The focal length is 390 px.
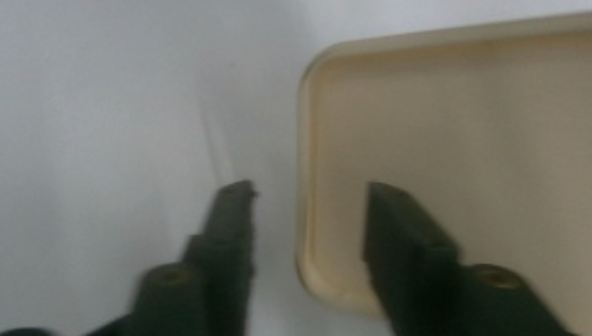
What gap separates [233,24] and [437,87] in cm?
11.5

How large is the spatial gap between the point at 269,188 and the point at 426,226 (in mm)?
99

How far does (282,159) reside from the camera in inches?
7.02

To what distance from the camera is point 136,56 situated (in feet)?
0.560

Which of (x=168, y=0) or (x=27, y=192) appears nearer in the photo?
(x=27, y=192)

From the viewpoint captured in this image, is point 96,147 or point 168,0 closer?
point 96,147

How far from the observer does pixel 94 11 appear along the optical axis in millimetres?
171

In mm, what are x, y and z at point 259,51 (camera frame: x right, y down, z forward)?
(-18, -56, 192)

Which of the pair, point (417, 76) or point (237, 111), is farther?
point (237, 111)

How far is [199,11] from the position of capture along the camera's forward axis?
0.188 meters

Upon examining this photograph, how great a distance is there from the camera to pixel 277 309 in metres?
0.155

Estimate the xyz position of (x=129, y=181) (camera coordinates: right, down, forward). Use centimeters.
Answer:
(-6.7, 0.5, 15.4)

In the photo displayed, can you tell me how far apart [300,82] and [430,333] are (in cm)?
14.2

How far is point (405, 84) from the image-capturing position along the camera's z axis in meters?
0.121

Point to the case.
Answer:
(504, 150)

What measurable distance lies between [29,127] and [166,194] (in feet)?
0.193

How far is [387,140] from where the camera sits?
0.129 m

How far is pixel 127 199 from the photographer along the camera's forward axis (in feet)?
0.497
